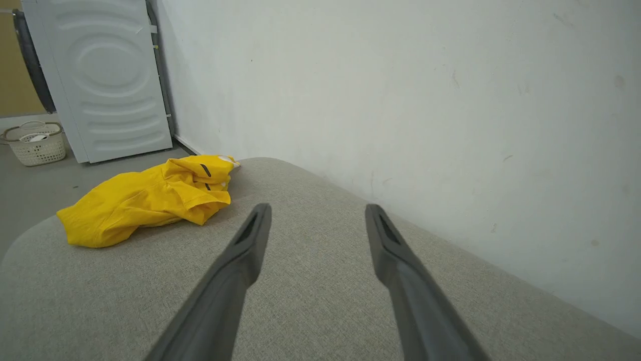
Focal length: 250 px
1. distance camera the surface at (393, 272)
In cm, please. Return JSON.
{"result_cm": 8}
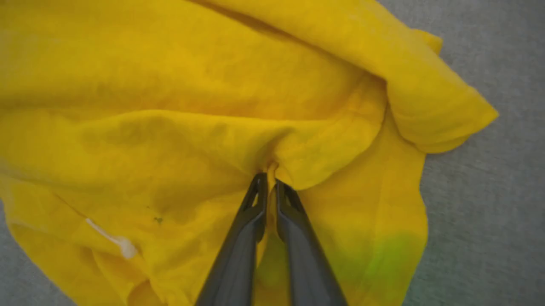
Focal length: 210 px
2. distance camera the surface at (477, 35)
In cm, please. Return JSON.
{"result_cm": 11}
